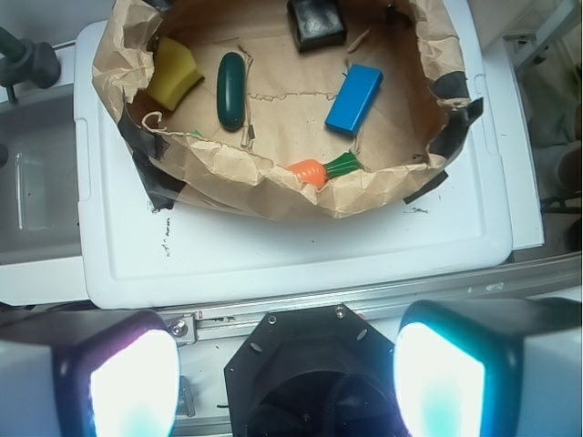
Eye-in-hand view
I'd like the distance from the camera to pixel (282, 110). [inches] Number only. 11.1
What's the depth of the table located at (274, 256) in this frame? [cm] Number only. 27.6
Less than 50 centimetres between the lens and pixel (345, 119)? Yes
